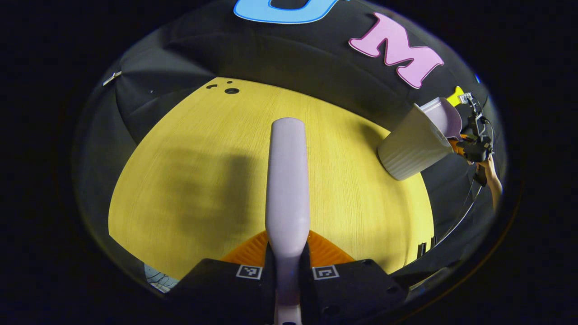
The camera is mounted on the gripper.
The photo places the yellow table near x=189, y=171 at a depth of 23.8 cm.
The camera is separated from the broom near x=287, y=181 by 11.5 cm.
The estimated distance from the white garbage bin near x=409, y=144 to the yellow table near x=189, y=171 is 56.5 cm.
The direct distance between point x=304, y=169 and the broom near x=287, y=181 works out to 2.1 cm.
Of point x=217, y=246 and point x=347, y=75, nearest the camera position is point x=217, y=246.
